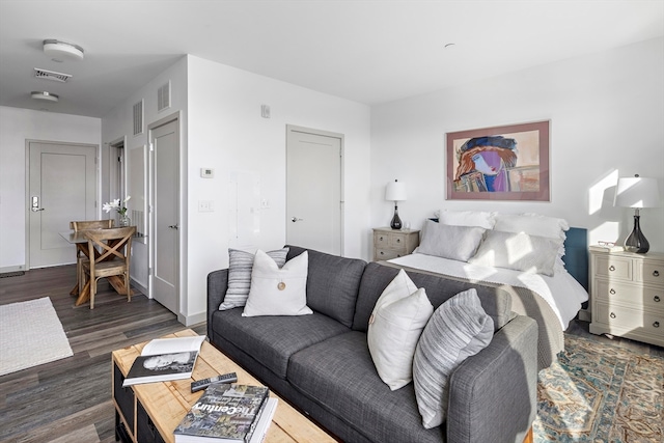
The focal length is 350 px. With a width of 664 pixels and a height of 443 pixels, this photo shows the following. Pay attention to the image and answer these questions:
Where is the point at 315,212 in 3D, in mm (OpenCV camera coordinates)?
(-218, -127, 4688)

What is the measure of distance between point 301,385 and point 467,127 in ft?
12.2

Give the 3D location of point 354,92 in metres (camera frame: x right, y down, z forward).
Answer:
(0.30, -1.73, 4.64)

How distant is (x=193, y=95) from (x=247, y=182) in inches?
39.7

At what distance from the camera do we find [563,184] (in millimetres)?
3551

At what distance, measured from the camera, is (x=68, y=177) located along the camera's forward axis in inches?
238

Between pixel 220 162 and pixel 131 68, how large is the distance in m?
1.47

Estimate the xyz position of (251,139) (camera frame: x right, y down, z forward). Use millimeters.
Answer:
(-903, -920, 3879)

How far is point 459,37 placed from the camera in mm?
2986

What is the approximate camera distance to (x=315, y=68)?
3.75 metres

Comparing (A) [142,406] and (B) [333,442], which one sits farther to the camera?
(A) [142,406]

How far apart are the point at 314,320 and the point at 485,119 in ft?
10.7

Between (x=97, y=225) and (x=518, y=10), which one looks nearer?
(x=518, y=10)

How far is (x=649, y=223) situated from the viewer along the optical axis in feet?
10.2

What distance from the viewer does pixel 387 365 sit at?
1.50 m

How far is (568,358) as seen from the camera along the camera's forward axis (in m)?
2.62

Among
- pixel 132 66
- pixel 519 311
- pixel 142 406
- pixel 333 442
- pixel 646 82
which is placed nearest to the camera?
pixel 333 442

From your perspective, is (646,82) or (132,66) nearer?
(646,82)

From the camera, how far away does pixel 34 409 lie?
207 centimetres

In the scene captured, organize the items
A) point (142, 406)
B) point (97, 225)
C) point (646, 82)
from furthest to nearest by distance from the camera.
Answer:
point (97, 225)
point (646, 82)
point (142, 406)

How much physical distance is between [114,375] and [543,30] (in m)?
3.89

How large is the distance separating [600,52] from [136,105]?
208 inches

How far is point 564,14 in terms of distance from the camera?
2611mm
